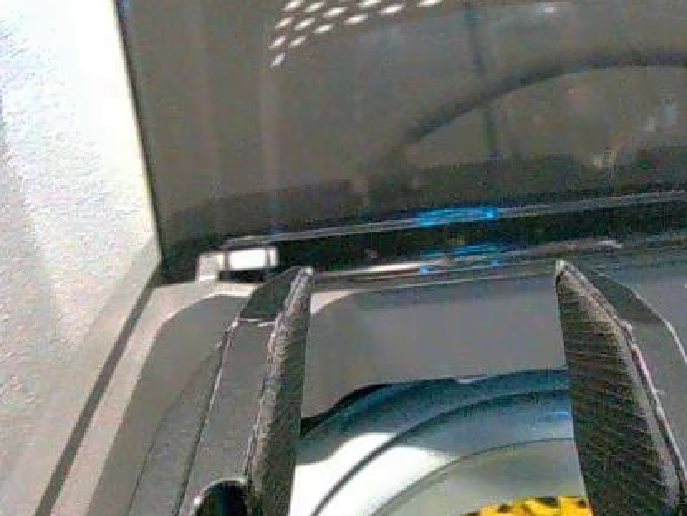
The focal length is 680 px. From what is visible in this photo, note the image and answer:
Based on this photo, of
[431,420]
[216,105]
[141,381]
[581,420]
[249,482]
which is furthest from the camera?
[431,420]

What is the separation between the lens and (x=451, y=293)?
1.303 feet

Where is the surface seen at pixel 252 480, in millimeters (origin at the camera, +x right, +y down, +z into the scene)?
(-9, 22, 71)

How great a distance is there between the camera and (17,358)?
545mm

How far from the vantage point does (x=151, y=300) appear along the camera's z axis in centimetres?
37.8

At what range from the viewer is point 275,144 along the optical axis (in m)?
0.398

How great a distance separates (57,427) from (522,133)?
11.40 inches

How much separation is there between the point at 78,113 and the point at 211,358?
1.768ft

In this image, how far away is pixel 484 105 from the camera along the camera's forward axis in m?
0.393

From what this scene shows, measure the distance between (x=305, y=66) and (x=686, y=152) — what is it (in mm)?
234

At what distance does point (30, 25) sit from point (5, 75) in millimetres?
45

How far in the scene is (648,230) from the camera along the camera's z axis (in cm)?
40.5

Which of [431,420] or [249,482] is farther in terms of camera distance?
[431,420]

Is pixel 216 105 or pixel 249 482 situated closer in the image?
pixel 249 482

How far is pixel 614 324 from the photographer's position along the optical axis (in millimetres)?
83

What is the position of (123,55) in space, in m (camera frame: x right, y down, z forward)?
(-0.122, -0.113, 0.375)

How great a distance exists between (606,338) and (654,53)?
1.158ft

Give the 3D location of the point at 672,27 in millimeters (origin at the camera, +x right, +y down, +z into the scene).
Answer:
(185, -129, 373)

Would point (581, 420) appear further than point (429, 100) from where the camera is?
No

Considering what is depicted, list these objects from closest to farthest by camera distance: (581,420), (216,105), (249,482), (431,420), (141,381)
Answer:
1. (249,482)
2. (581,420)
3. (141,381)
4. (216,105)
5. (431,420)

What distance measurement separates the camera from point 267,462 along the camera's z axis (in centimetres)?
7.6

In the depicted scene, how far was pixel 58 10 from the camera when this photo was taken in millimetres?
535
